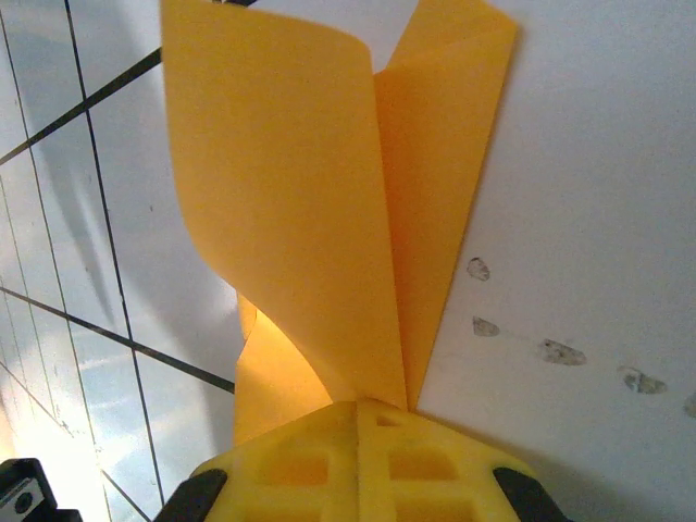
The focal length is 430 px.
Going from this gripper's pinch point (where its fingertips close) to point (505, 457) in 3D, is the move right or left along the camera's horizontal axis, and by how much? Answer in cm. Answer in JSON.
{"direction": "right", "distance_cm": 2.2}

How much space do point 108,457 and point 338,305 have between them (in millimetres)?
248

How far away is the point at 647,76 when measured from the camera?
0.050 m

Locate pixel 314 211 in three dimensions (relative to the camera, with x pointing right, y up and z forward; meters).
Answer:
(-0.005, 0.009, 0.068)

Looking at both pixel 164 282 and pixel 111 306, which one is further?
pixel 111 306

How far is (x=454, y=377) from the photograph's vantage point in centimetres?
7.7

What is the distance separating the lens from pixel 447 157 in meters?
0.066

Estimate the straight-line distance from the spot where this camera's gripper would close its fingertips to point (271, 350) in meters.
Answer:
0.028

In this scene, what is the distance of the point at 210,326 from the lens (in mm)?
134

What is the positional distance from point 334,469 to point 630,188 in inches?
2.21

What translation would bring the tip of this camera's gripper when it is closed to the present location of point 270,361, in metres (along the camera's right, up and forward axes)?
(-0.021, 0.011, 0.013)

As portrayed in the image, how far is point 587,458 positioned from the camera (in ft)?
0.207

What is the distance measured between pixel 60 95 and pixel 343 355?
18.9cm

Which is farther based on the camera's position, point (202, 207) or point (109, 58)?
point (109, 58)

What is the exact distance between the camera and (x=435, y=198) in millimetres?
69

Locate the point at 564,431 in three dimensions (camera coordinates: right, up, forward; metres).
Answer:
(0.033, -0.025, 0.065)

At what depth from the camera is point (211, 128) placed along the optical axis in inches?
2.41

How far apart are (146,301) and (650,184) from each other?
0.164 metres

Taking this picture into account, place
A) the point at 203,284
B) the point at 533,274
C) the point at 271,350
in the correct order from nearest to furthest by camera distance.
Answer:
the point at 533,274
the point at 271,350
the point at 203,284

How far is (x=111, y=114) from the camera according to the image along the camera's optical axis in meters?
0.154

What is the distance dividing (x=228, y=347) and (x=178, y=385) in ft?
0.153

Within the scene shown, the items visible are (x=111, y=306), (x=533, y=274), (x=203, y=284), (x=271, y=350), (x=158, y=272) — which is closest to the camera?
(x=533, y=274)

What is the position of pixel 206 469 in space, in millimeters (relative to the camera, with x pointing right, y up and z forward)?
(-22, -31, 65)

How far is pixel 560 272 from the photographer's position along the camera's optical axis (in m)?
0.061

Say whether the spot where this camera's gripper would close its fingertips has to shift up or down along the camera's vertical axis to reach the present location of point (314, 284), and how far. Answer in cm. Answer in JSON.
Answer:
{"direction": "up", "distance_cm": 3.1}

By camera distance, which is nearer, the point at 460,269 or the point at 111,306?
the point at 460,269
